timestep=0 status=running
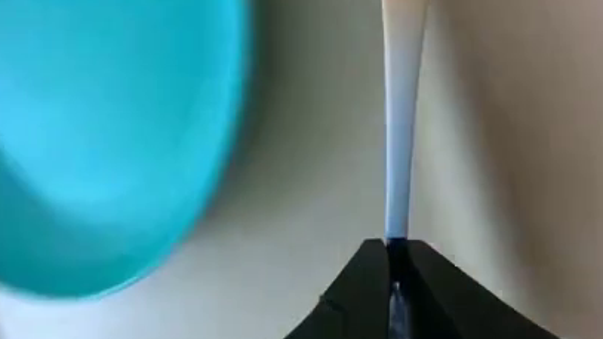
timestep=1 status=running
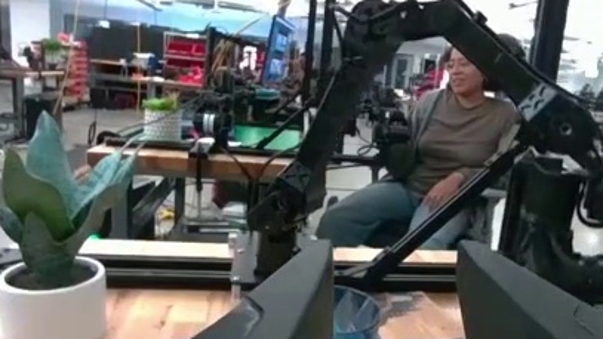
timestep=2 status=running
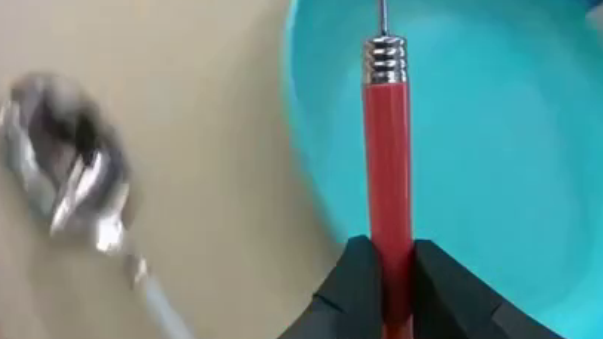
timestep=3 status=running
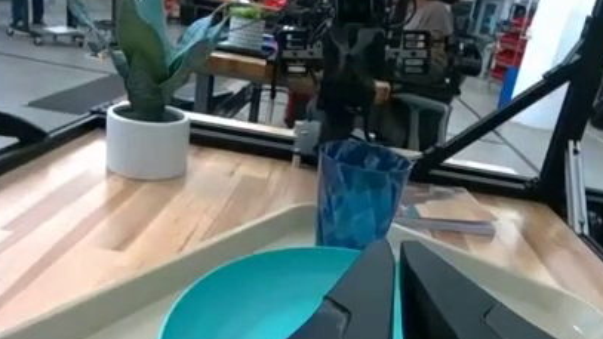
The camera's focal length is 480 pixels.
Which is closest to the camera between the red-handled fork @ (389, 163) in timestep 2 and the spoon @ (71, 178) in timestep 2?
The red-handled fork.
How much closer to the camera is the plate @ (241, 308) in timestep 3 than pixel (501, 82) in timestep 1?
21.4 cm.
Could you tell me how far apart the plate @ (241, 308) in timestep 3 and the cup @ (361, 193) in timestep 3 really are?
~14.9 cm.
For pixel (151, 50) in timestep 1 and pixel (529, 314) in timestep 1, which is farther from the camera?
Pixel (151, 50) in timestep 1.
